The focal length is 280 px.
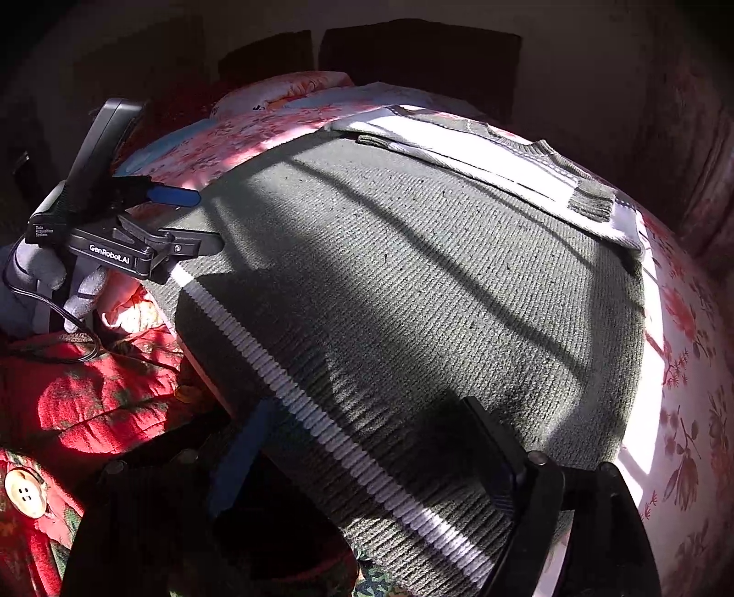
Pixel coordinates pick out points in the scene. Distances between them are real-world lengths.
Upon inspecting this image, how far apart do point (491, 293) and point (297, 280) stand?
0.12 meters

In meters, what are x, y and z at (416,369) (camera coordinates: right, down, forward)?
(0.026, 0.024, 0.132)

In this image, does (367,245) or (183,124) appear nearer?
(367,245)

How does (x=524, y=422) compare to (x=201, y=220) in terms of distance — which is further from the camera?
(x=201, y=220)

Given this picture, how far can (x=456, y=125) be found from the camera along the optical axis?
1.187 feet

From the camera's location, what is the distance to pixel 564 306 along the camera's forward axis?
0.15 meters

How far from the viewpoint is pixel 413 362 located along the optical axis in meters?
0.13

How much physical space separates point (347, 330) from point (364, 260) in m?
0.05

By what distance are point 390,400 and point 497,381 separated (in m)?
0.06

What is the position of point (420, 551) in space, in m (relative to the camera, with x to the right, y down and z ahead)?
(0.024, 0.094, 0.084)

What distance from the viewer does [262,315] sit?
0.15 meters

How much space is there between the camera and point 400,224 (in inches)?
7.67

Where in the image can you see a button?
(25,494)

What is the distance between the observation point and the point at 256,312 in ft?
0.50

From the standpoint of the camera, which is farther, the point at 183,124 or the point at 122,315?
the point at 183,124

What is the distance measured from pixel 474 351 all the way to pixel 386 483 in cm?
7.9

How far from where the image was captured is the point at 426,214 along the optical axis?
0.666ft

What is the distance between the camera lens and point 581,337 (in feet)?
0.45
